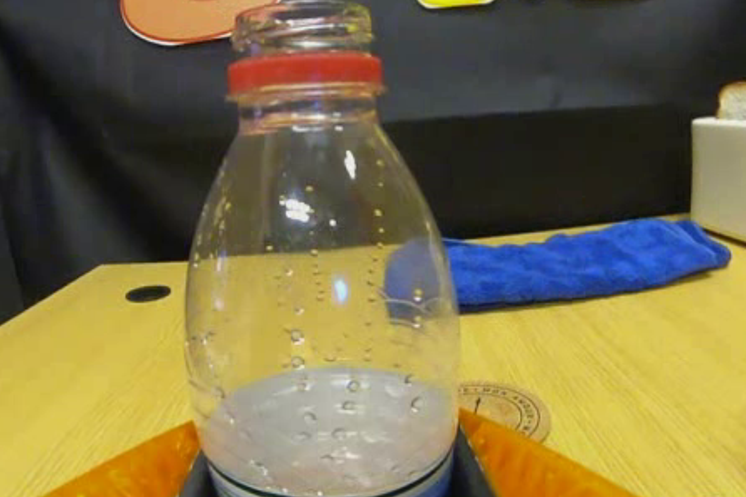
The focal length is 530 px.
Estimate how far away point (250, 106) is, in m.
0.098
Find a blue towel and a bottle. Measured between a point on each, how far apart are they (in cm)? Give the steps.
Blue towel: pixel (631, 255), depth ~ 42.7 cm
Bottle: pixel (318, 260), depth ~ 8.9 cm
Offset across the image ~ 27.0 cm
Depth offset = 42.7 - 8.9 = 33.8 cm
Distance = sqrt(offset across the image**2 + depth offset**2) = sqrt(27.0**2 + 33.8**2) = 43.3 cm
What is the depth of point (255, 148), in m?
0.097
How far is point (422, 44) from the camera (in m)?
0.589
